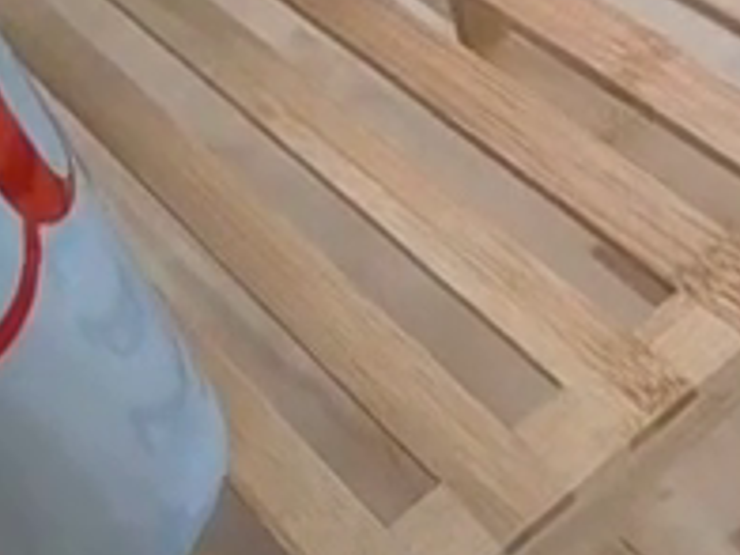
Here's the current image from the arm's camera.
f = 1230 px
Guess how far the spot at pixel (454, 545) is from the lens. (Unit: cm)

Roughly 19.7 cm

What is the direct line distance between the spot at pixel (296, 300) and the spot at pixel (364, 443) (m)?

Roughly 0.036 m

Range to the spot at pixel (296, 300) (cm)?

Roughly 23.7 cm

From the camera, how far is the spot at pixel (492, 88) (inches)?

Roughly 10.1 in

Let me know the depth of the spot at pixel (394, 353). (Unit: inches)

Roughly 8.8 in

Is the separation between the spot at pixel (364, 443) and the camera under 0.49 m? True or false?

True

